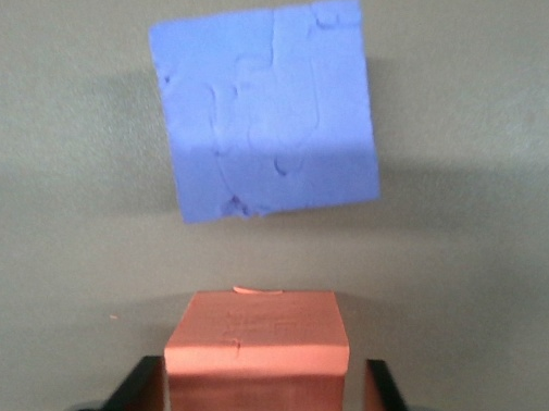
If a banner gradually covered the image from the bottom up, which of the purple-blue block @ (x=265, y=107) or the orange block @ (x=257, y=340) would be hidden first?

the orange block

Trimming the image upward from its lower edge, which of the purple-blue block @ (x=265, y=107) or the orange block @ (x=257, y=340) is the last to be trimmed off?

the purple-blue block

